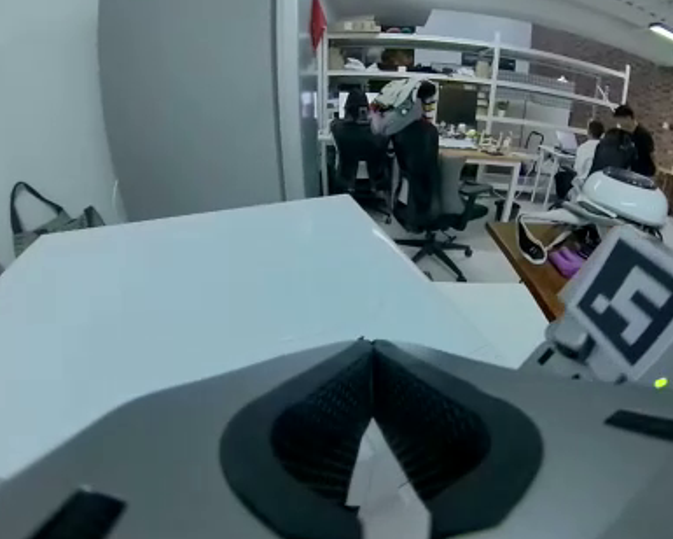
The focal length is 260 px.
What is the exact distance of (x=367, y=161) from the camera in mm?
2263

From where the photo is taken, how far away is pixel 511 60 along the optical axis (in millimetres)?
2405

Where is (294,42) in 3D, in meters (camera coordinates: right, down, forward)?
(-0.116, -0.527, 0.481)

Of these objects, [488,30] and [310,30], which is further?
[488,30]

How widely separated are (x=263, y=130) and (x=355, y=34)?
9.980ft

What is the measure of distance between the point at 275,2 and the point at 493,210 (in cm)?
294.9

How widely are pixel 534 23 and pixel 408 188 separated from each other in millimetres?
3716

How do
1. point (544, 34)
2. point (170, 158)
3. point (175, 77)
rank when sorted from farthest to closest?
point (544, 34)
point (170, 158)
point (175, 77)

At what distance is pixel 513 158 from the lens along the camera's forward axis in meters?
1.945

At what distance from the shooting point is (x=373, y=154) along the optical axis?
2.211 m

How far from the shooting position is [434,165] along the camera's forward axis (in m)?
1.433

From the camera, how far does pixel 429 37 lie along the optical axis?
2.278 m

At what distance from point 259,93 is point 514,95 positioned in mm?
3995

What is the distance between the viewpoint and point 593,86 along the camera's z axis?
2.354 meters

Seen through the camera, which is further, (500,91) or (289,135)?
(500,91)

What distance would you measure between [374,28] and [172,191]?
10.568ft

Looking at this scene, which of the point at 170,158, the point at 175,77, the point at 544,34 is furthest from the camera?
the point at 544,34

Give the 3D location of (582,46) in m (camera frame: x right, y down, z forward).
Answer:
(3.852, -3.268, 2.083)

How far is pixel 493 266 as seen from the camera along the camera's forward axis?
2.133 metres

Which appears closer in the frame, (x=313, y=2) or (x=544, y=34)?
(x=313, y=2)

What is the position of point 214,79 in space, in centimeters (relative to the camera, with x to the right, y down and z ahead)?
(-33.3, -46.7, 54.2)

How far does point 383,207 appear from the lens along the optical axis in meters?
2.777

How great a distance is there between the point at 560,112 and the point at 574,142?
96.7 cm
